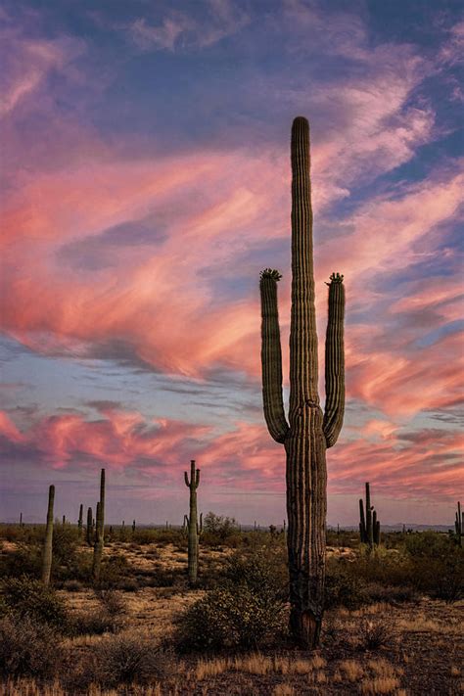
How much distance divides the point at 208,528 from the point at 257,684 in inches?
1527

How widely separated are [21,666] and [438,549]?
2303cm

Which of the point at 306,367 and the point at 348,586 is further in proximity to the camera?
the point at 348,586

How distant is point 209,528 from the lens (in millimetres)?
48062

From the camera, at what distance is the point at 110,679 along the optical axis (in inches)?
403

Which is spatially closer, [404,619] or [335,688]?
[335,688]

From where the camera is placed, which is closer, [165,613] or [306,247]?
[306,247]

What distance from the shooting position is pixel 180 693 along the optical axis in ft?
32.3

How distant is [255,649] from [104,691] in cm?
362

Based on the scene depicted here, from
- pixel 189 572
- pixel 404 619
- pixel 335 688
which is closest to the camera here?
pixel 335 688

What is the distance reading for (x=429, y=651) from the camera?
12.4 meters

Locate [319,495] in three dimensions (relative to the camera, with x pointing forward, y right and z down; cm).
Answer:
(1310, 176, 297)

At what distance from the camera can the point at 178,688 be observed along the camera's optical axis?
32.9 feet

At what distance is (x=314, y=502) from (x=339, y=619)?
16.7ft

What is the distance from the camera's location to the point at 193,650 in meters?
12.7

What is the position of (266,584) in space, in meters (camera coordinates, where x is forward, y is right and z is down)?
(14.51, 0.77, 5.28)

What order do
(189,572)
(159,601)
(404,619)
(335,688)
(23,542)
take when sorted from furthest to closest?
1. (23,542)
2. (189,572)
3. (159,601)
4. (404,619)
5. (335,688)

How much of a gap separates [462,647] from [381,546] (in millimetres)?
17695

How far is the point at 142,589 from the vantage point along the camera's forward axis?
82.6 ft

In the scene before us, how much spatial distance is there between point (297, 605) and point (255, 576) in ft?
7.03

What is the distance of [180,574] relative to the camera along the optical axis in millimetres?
29094

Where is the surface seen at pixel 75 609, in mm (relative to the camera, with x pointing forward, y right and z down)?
(19312, -4631, 7752)

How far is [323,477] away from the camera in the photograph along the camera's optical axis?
13.3 metres
